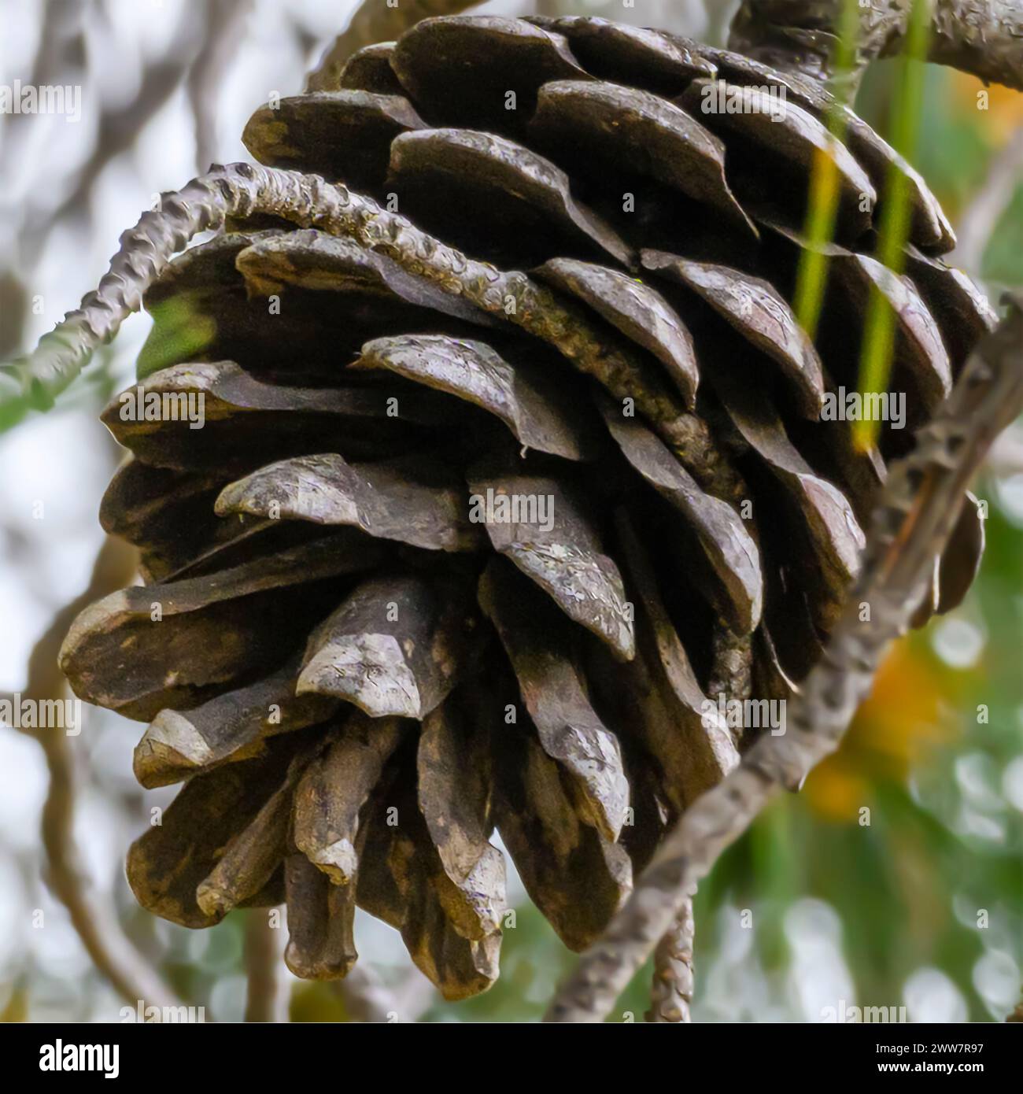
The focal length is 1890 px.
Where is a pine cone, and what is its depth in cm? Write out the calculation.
Location: (501, 489)
Opposite edges: (212, 922), (751, 62)
Size in pixels = √((751 − 212)² + (922 − 62)²) = 1015 px
Physical size ≈ 9.0 cm
Distance from the camera = focal length × physical size / size in pixels = 1890 × 9.0 / 1015 = 16.8 cm
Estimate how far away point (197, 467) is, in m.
0.169
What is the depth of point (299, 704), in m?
0.160
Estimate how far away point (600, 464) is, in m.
0.171
